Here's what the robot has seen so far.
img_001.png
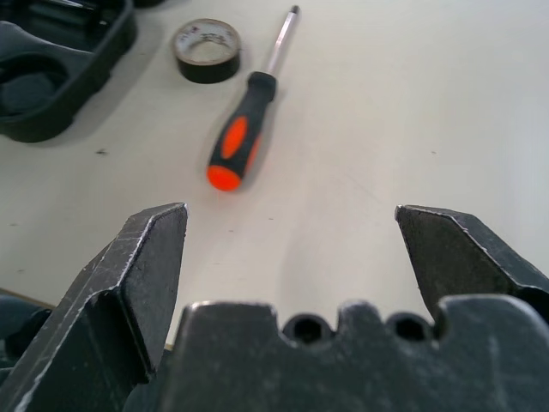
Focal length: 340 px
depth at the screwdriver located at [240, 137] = 22 centimetres.
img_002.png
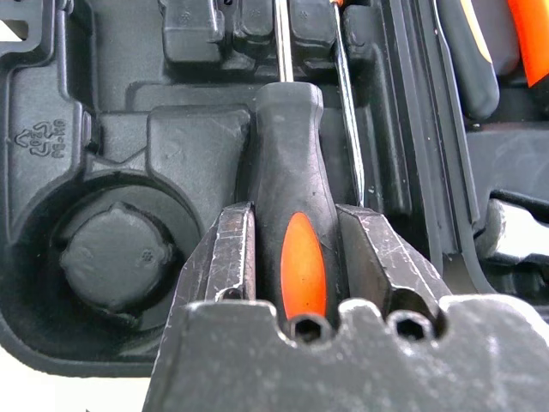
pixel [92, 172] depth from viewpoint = 11 centimetres.
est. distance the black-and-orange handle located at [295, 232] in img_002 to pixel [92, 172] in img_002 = 7 centimetres.
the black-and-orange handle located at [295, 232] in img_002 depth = 8 centimetres.
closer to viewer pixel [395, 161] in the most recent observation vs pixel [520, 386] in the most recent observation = Pixel [520, 386] in the most recent observation.
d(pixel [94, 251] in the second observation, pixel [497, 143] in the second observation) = 14 centimetres.
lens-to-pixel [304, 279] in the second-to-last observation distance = 20 centimetres.
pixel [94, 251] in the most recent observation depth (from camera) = 10 centimetres.
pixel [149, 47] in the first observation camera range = 27 centimetres.
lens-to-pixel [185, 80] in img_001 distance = 26 centimetres.
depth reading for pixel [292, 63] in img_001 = 27 centimetres.
